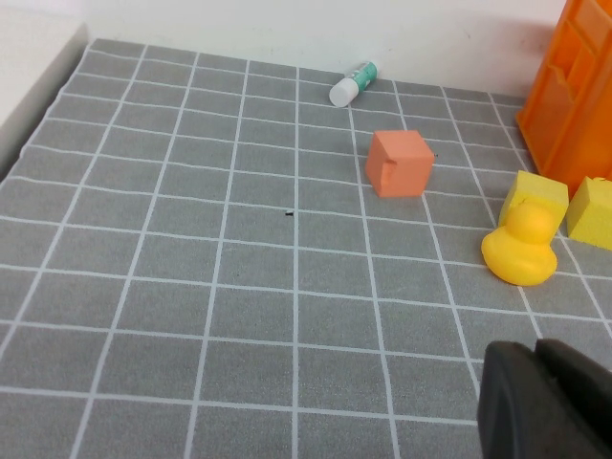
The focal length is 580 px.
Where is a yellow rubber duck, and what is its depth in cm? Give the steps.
Pixel: (519, 255)
Opposite edges: (498, 275), (553, 220)
Span in pixels = √((553 − 498)² + (275 − 220)²) = 78 px
Real span ≈ 5.1 cm
Distance = focal length × real span ÷ span in pixels = 580 × 5.1 ÷ 78 = 37.9 cm
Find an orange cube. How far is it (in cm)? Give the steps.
Pixel: (400, 158)
Opposite edges: (366, 163), (432, 163)
Span in pixels = 432 − 366 = 66 px
Real span ≈ 5.2 cm
Distance = focal length × real span ÷ span in pixels = 580 × 5.2 ÷ 66 = 45.7 cm
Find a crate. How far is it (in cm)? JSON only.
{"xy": [564, 120], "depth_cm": 45.9}
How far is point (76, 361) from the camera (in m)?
0.301
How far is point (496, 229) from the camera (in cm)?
43.3
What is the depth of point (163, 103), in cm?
50.7
